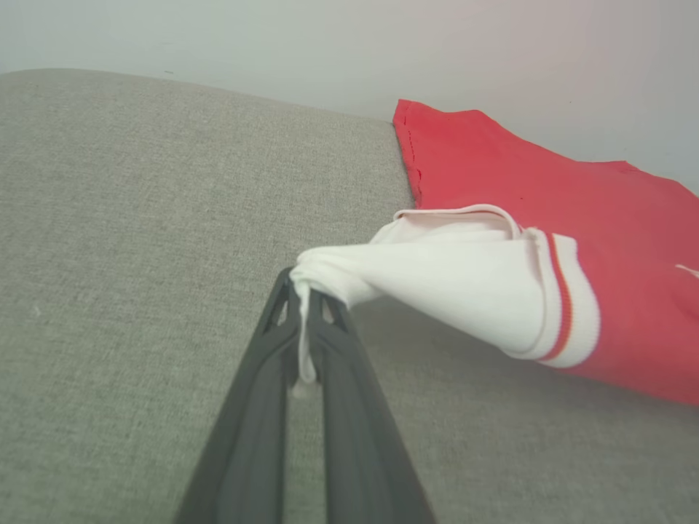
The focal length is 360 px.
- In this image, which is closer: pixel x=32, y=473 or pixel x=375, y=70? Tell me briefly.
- Going with pixel x=32, y=473.
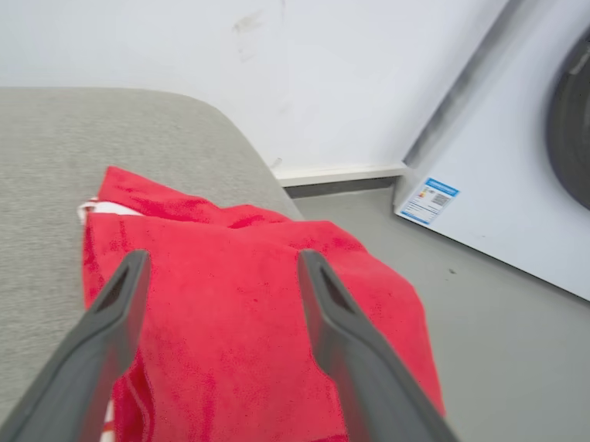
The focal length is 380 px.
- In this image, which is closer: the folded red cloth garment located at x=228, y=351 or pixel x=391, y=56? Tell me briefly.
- Going with the folded red cloth garment located at x=228, y=351.
